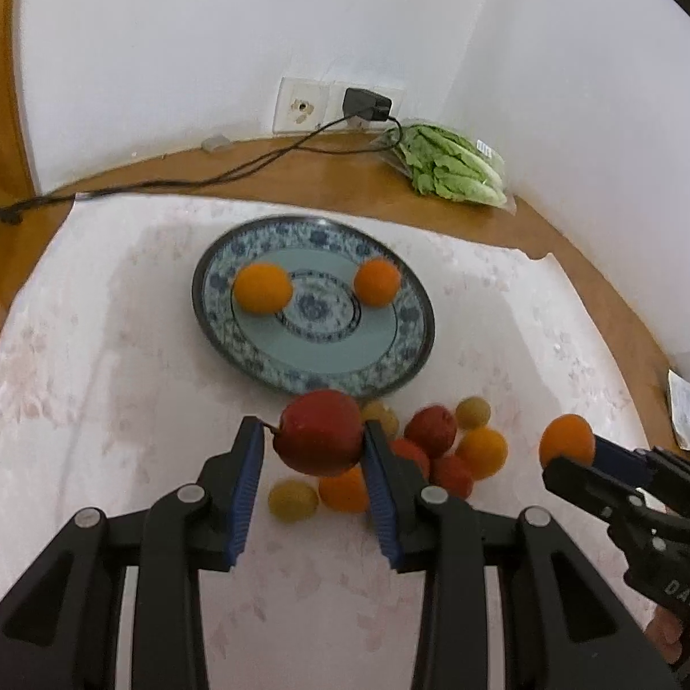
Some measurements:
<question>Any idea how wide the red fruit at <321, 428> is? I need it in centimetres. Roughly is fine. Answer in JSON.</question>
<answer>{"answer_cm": 3}</answer>
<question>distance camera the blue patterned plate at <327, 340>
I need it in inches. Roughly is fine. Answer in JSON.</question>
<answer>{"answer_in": 9}</answer>
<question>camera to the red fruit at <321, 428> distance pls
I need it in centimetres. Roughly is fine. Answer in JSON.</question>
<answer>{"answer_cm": 11}</answer>
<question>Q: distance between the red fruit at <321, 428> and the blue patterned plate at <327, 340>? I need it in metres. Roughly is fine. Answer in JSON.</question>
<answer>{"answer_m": 0.13}</answer>
